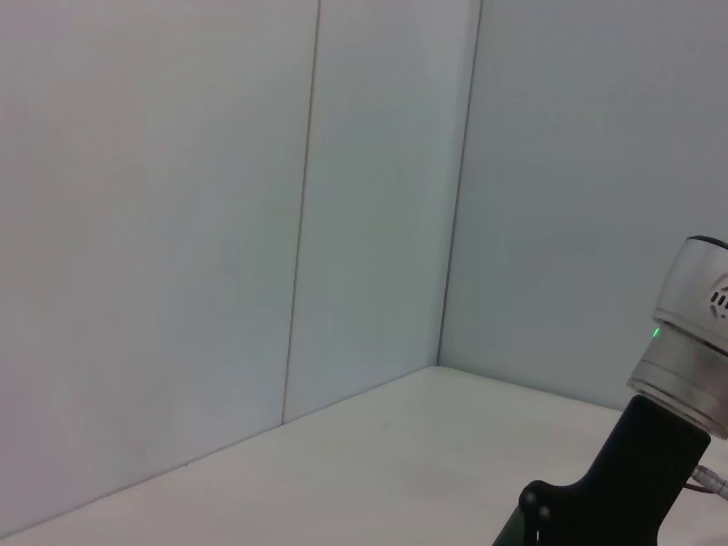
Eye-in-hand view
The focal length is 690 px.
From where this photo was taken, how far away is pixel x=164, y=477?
0.603 m
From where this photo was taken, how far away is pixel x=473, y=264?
1.022 m
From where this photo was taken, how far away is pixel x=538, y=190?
0.960 m
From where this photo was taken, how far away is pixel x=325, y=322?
0.782 m
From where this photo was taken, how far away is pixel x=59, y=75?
0.456 m
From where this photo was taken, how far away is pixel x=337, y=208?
0.761 m
